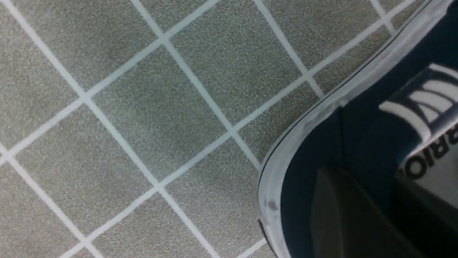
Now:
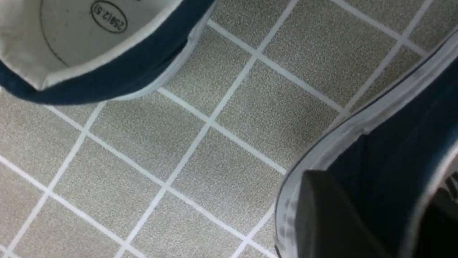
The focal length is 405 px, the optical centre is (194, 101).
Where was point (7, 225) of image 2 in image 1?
out of view
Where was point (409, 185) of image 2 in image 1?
on the gripper
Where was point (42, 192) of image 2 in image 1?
out of view
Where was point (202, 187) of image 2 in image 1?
out of view
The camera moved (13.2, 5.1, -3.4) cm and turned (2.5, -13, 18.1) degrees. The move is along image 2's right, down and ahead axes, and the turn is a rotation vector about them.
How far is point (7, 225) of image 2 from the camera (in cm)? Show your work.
Match in image 1: out of view, so can't triangulate
Depth by eye ≈ 21.3 cm
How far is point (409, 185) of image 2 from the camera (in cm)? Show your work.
Match in image 1: it moves with the camera, so can't triangulate
Depth by eye ≈ 9.4 cm
